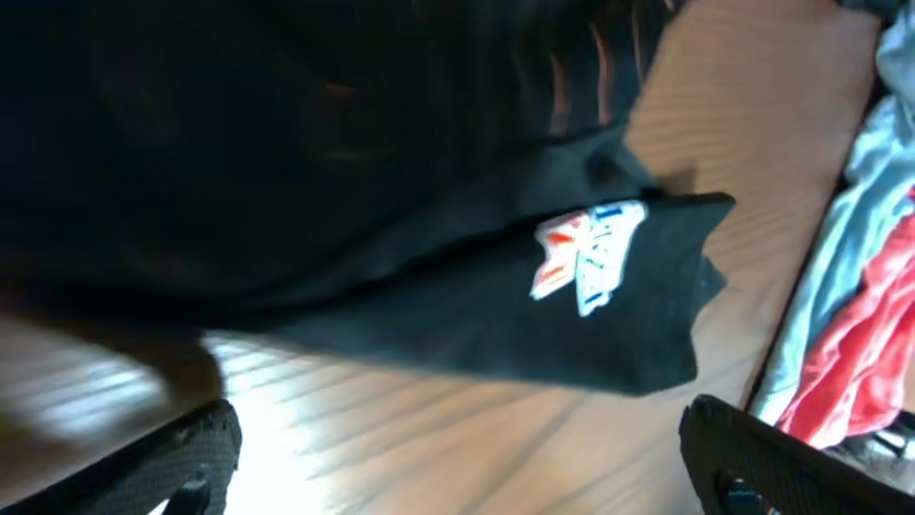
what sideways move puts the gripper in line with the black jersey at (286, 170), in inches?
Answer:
1.4 inches left
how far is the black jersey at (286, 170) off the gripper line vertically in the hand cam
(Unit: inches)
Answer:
1.8 inches up
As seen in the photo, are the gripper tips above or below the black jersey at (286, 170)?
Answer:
below
